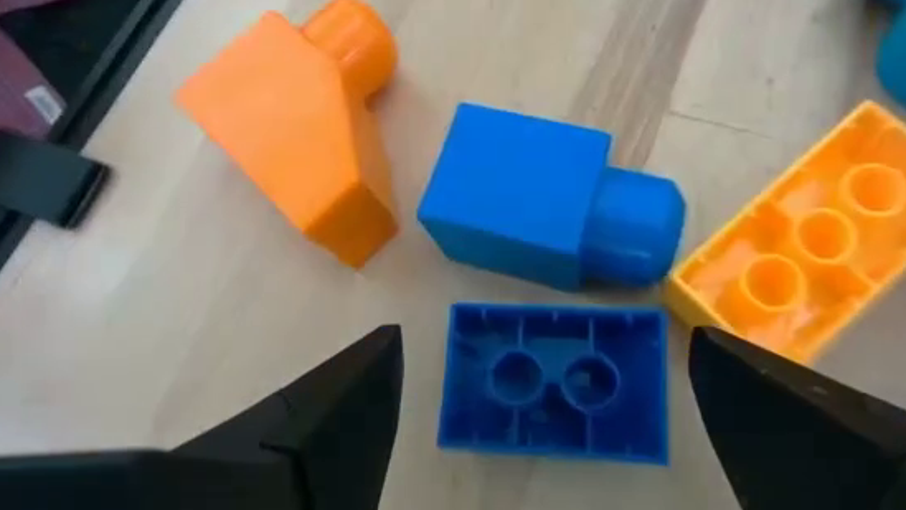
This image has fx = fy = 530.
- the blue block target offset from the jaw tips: 0.2 cm right / 1.0 cm down / 0.3 cm forward
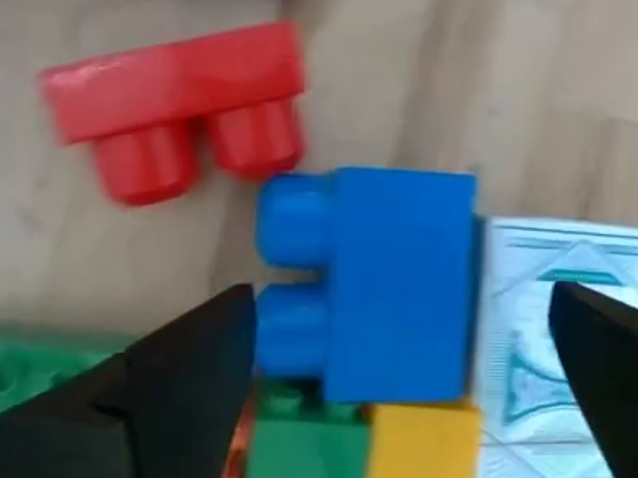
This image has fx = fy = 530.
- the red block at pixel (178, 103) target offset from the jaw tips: 5.7 cm left / 3.4 cm up / 4.7 cm forward
